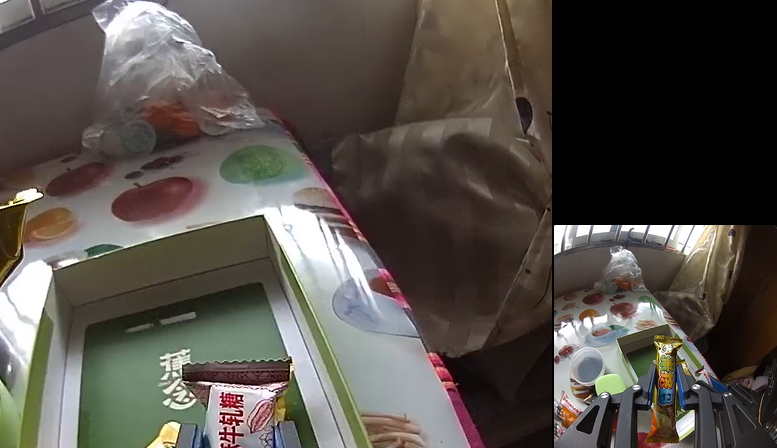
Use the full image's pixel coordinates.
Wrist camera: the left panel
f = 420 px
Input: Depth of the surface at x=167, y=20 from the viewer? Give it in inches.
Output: 16 in.
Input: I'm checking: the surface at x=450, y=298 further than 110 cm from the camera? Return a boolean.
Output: False
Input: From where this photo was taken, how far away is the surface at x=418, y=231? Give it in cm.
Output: 55 cm.
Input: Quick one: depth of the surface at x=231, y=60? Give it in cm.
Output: 60 cm.
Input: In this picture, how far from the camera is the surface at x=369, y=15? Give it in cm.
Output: 60 cm.
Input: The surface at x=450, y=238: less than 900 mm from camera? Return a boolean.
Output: True
